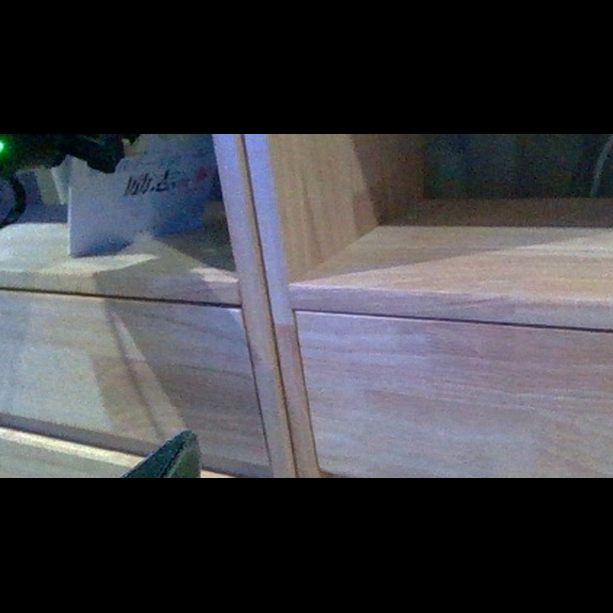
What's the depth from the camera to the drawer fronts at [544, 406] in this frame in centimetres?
34.7
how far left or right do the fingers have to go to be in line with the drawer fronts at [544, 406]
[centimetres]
8.7 to the right
